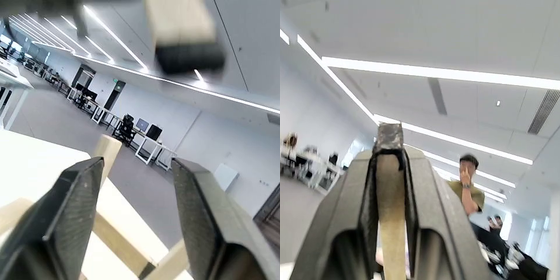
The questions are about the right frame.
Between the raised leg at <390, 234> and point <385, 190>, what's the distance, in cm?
2.9 centimeters
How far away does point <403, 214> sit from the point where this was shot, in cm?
8.7 centimeters
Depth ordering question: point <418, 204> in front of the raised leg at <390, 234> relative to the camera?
yes
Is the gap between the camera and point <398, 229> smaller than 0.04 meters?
no
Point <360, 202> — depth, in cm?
6.0 centimeters
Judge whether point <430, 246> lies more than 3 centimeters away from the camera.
yes
